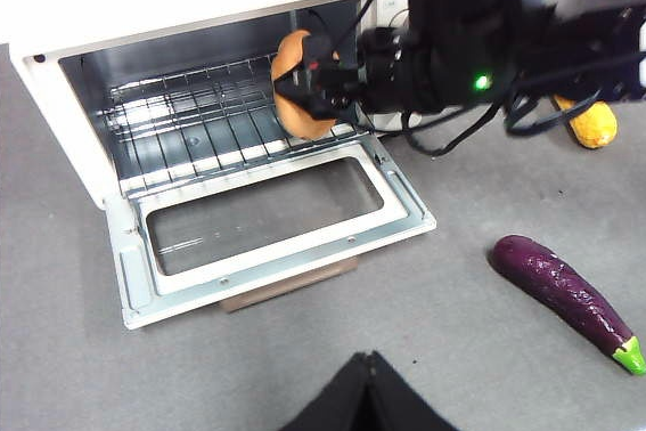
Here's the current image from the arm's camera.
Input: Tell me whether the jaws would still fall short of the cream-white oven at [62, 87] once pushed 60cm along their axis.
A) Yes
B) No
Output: B) No
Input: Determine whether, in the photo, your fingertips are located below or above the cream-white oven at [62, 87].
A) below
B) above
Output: A) below
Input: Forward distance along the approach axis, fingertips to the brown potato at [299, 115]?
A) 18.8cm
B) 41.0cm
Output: B) 41.0cm
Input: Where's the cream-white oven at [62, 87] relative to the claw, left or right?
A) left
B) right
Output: A) left
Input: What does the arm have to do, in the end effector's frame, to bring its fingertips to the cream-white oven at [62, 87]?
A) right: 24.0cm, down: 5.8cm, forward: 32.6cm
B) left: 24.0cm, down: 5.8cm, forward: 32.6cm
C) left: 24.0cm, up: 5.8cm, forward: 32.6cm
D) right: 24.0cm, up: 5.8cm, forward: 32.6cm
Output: C) left: 24.0cm, up: 5.8cm, forward: 32.6cm
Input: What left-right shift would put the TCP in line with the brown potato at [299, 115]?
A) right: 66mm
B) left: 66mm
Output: B) left: 66mm
